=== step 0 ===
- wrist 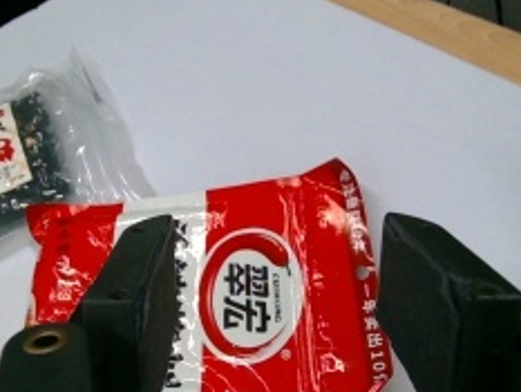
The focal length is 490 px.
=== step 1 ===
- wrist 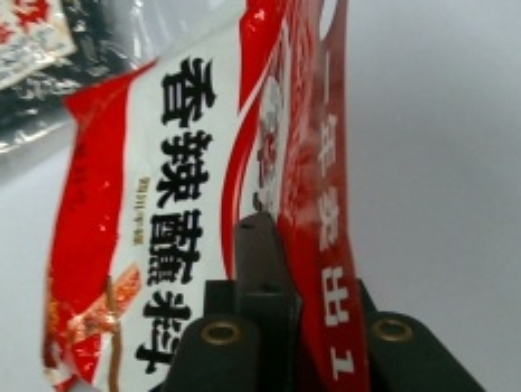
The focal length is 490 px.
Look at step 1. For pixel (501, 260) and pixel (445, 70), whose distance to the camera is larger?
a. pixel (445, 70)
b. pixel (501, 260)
a.
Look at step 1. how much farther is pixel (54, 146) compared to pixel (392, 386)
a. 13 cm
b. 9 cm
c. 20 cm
c.
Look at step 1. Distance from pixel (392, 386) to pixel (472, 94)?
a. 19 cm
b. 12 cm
a.
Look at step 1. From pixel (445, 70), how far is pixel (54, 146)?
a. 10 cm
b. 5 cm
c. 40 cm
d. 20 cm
d.
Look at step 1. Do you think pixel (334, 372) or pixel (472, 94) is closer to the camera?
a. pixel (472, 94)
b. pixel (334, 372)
b.
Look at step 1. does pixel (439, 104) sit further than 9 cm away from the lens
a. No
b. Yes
b.
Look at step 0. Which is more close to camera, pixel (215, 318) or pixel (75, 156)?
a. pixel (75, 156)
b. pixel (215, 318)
b.
